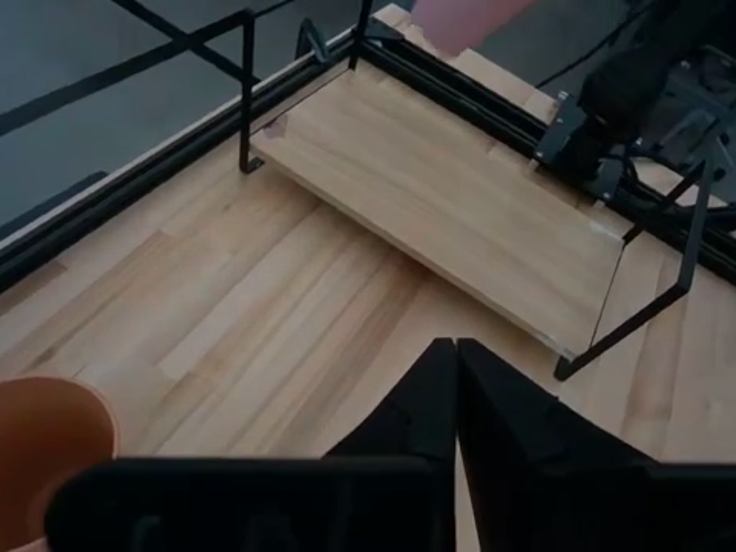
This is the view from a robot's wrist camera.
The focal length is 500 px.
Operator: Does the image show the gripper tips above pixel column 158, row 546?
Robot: Yes.
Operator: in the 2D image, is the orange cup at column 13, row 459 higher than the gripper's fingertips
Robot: No.
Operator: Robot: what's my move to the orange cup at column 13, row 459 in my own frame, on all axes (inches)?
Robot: About 9.2 inches left, 5.1 inches down and 4.9 inches forward.
